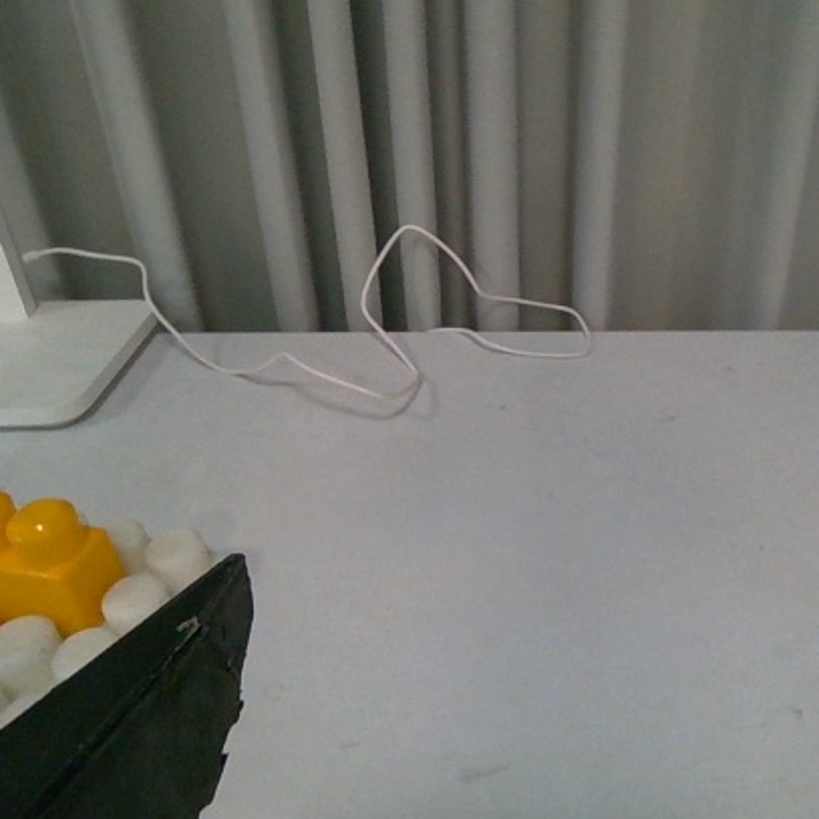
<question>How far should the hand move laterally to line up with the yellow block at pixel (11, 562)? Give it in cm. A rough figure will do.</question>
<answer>left: 20 cm</answer>
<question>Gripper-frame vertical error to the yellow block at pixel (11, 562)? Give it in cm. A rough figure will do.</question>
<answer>down: 14 cm</answer>
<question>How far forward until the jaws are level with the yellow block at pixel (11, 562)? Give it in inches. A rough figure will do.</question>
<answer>6 in</answer>
